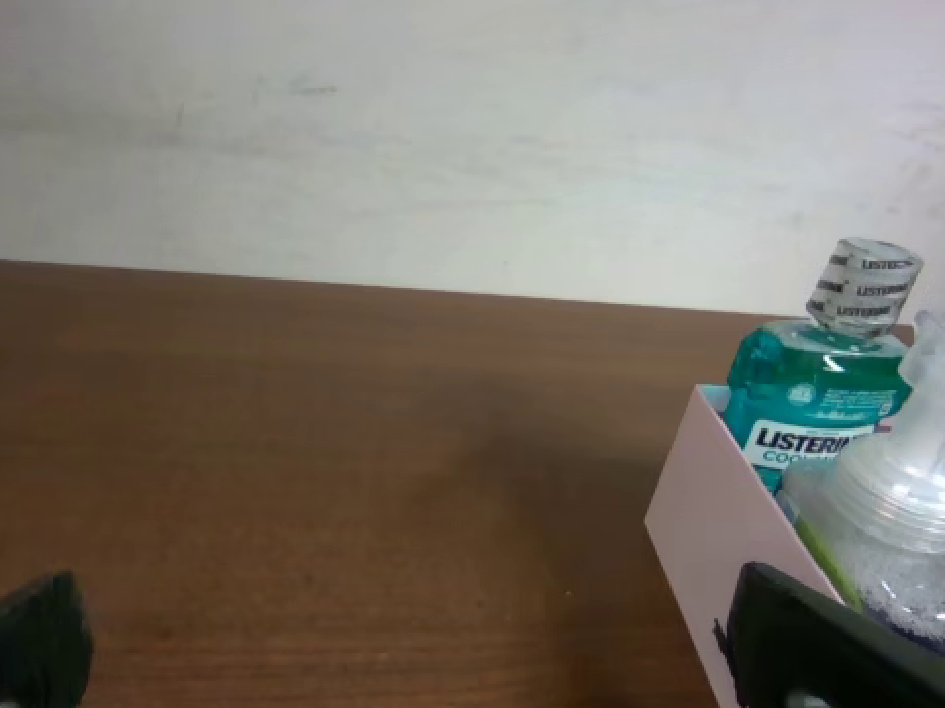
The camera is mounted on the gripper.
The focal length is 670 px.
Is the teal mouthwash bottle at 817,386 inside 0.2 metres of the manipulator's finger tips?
no
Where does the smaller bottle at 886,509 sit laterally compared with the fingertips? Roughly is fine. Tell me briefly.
Roughly 0.15 metres right.
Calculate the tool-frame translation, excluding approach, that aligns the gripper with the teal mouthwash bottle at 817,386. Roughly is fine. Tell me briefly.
Go 0.17 metres right and 0.06 metres down.
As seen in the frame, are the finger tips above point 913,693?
Yes.
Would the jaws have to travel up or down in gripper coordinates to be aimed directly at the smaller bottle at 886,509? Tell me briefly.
It's down.
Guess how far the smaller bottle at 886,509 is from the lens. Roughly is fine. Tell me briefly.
Roughly 0.21 metres.
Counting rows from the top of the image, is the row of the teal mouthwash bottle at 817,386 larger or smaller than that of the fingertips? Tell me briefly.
The row number is smaller for the teal mouthwash bottle at 817,386.
